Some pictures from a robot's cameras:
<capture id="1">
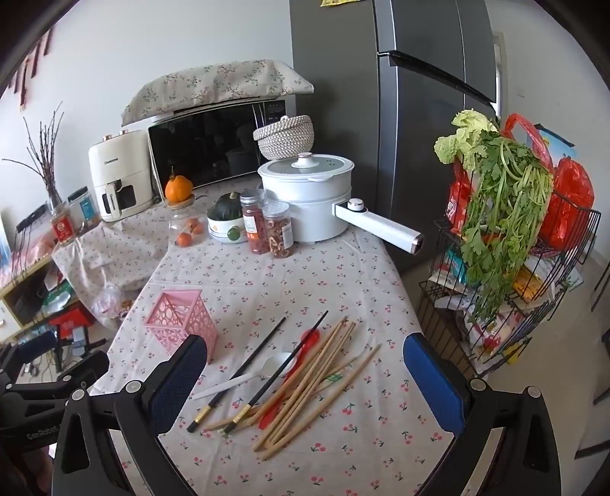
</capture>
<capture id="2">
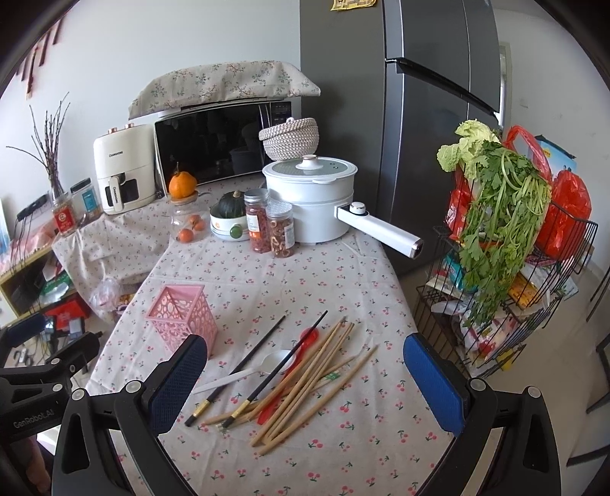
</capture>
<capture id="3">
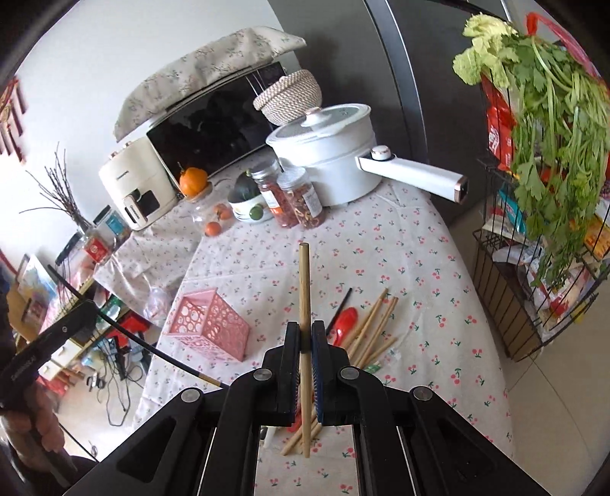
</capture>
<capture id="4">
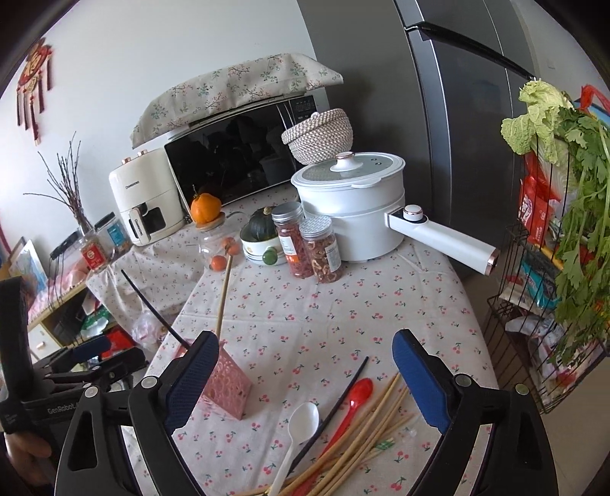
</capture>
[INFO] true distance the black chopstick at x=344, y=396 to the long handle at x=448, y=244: 10.3 inches
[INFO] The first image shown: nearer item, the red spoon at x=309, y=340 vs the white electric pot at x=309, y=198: The red spoon
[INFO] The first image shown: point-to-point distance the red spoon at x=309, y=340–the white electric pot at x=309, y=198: 11.6 inches
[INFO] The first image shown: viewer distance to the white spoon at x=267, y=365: 12.6 inches
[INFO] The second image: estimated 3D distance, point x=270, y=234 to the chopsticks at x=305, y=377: 12.8 inches
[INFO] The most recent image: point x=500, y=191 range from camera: 21.8 inches
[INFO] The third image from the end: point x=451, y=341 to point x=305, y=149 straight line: 23.9 inches
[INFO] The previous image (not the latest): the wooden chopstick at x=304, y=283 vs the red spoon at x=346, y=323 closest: The wooden chopstick
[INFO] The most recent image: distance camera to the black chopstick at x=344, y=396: 10.5 inches
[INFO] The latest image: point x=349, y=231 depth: 16.4 inches
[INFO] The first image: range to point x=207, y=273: 20.0 inches
